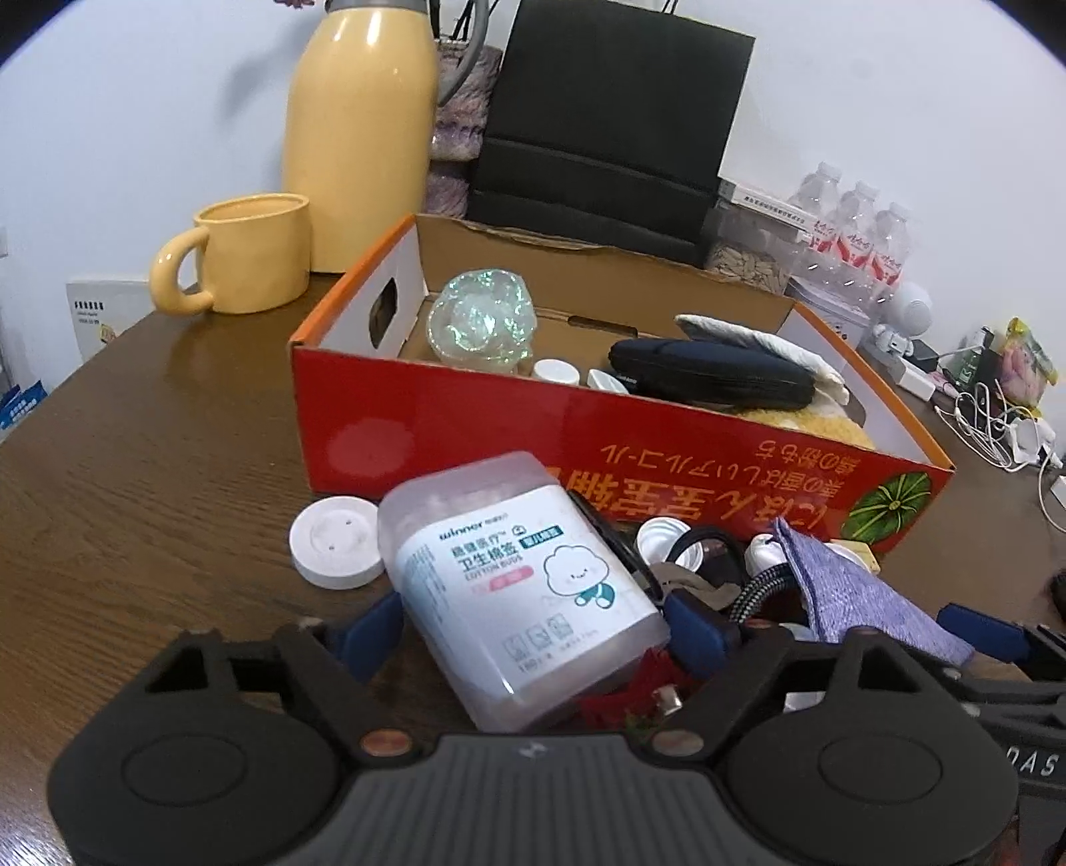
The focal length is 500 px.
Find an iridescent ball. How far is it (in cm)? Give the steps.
Position in the image: (480, 320)
Opposite edges: (430, 310), (536, 327)
Apparent size = √((536 - 430)² + (327 - 310)²) = 107 px
Real size ≈ 5.9 cm
Distance from the camera = focal length × real size / apparent size = 500 × 5.9 / 107 = 27.6 cm
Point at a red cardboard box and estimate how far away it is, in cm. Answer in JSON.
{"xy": [665, 452], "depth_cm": 18.5}
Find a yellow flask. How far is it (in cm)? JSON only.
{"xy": [359, 132], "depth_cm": 30.7}
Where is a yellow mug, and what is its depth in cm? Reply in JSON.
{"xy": [247, 254], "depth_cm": 28.1}
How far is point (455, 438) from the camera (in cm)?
17.9
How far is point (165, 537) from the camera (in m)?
0.164
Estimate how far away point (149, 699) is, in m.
0.056
